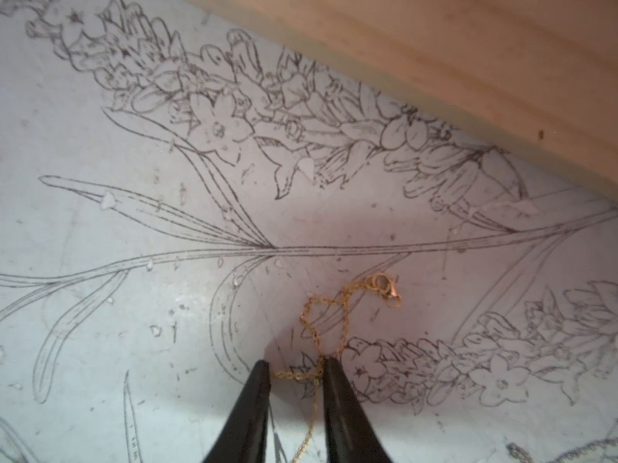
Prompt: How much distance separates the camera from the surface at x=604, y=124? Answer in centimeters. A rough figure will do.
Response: 8 cm

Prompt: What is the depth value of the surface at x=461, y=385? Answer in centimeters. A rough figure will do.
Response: 10 cm

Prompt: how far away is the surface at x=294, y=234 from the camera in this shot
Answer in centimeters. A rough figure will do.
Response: 9 cm

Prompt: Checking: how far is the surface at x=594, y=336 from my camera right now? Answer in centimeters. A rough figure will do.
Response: 10 cm

